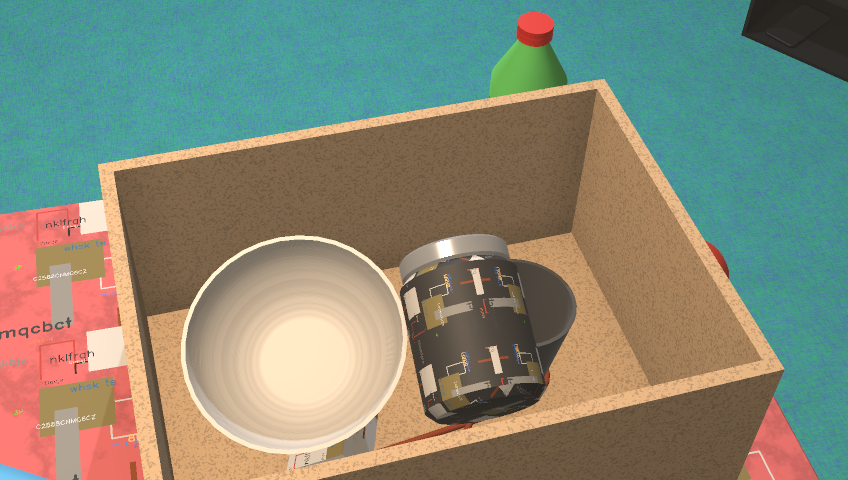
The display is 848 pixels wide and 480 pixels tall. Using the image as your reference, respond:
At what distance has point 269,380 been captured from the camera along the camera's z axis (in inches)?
32.21

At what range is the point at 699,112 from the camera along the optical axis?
227.9 centimetres

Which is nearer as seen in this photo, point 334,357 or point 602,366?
point 334,357

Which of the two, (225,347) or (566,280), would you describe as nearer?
(225,347)

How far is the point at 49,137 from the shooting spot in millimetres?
2172

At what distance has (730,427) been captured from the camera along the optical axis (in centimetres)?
76.9

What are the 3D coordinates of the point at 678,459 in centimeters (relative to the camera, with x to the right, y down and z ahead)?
(17.2, 14.9, 78.0)

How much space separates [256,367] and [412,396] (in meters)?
0.15

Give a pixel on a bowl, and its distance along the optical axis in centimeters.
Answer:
(294,344), 82.7 centimeters

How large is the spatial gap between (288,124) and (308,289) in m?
1.42

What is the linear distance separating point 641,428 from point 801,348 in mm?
1243

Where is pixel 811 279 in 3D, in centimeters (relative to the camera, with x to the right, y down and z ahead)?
(66.8, 6.8, 198.5)

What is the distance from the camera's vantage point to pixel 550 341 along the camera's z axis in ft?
2.77

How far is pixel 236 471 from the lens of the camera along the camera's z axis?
861 mm

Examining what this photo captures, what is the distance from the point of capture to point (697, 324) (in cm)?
82.1

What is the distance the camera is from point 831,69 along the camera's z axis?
2.37 meters

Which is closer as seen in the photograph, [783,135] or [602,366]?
[602,366]

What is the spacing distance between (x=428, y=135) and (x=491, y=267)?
187mm
